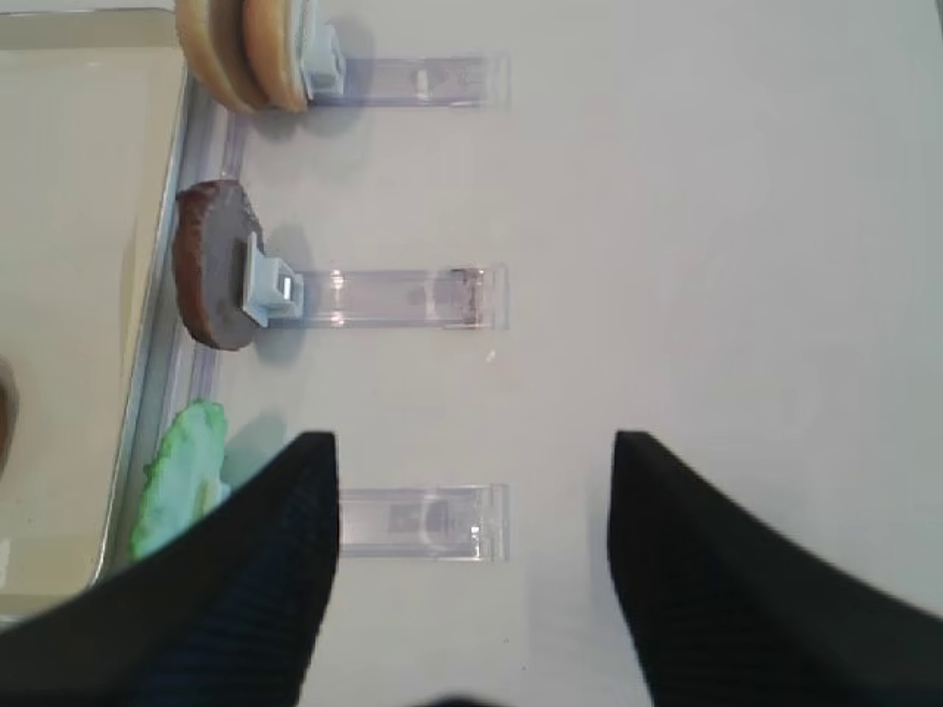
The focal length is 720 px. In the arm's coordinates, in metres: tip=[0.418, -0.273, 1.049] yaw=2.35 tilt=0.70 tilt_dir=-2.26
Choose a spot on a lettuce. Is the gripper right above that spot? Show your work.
Lettuce: pixel (181, 477)
Going straight down, the gripper lands at: (508, 536)
Gap right in the image ≈ -0.142 m
Gap up in the image ≈ 0.022 m
Image right, in the arm's axes = (cos(yaw), sin(yaw)) = (cos(2.35), sin(2.35)) = (-0.703, 0.711)
Image up, in the arm's axes = (-sin(yaw), cos(yaw)) = (-0.711, -0.703)
Move = gap right × image right + gap up × image up = -0.142 × (-0.703, 0.711) + 0.022 × (-0.711, -0.703) = (0.084, -0.116) m
Target = tip + move = (0.418, -0.273) + (0.084, -0.116) = (0.502, -0.389) m
Length of the move = √(0.084² + (-0.116)²) = 0.143 m
Lined up (within 0.02 m)? 0.143 ≥ 0.02, so no
